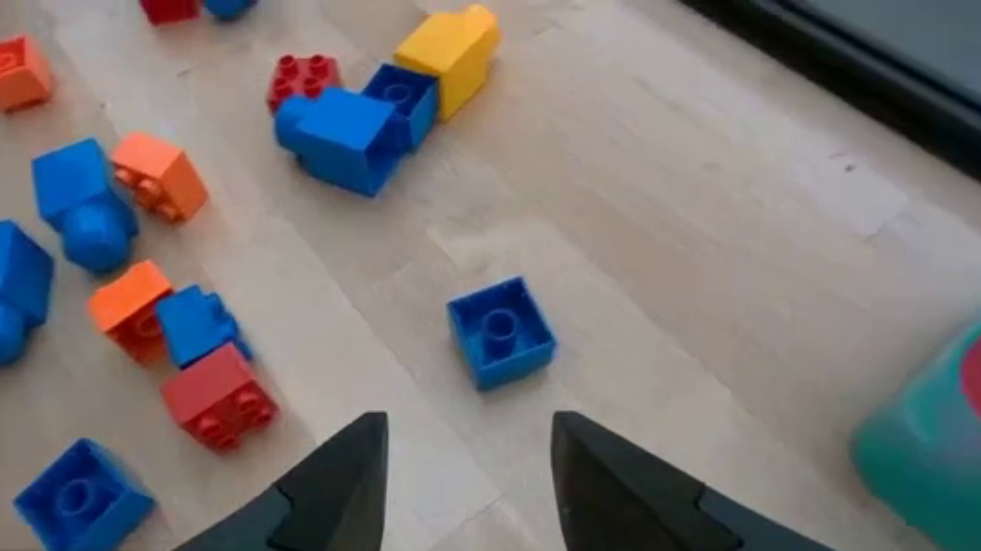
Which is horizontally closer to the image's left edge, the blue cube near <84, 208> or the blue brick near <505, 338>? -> the blue cube
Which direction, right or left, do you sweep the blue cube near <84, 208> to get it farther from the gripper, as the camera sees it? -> left
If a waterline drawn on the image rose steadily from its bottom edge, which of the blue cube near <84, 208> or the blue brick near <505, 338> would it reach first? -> the blue brick
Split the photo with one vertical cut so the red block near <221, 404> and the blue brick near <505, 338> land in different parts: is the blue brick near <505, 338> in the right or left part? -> right
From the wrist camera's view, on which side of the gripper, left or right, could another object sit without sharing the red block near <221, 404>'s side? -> right
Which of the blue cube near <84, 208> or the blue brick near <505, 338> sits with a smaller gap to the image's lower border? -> the blue brick
